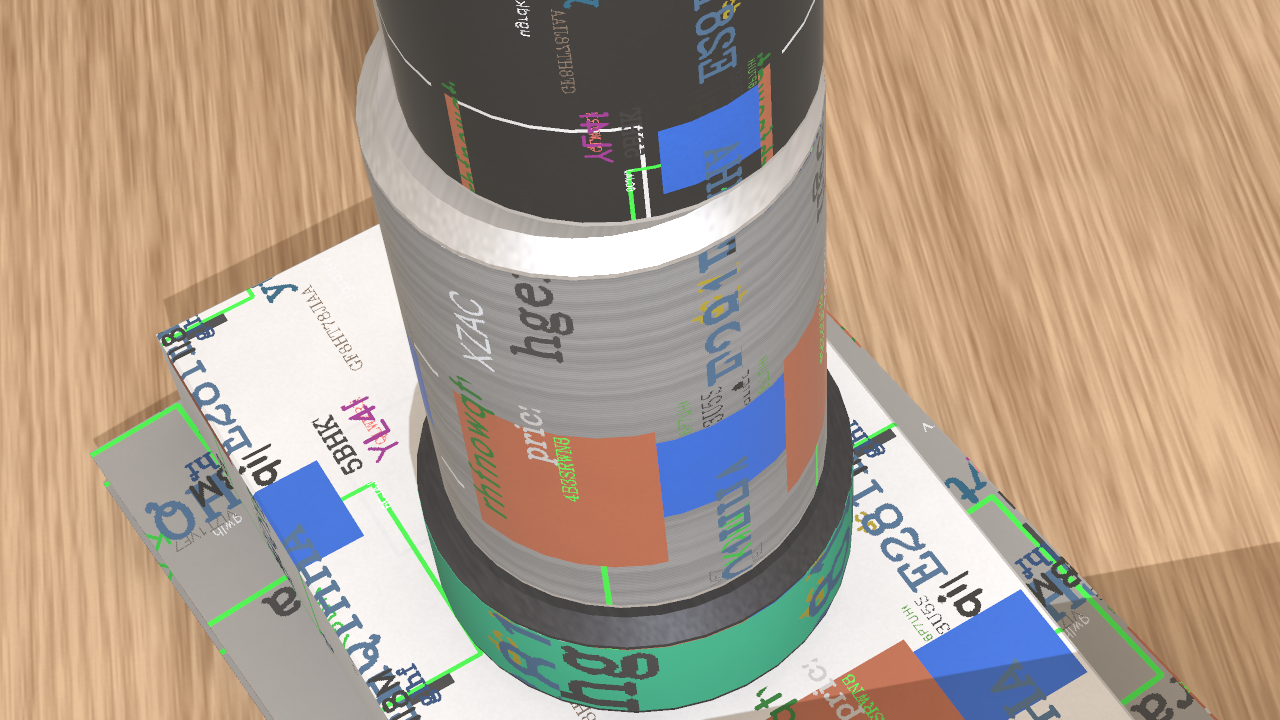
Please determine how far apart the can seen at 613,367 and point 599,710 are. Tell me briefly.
I get 11.7 centimetres.
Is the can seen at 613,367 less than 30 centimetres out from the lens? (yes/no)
no
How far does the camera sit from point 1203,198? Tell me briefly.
It's roughly 59.9 centimetres from the lens.
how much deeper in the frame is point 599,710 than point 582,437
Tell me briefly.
The gap is 7.9 centimetres.
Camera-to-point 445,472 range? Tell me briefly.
Approximately 45.1 centimetres.
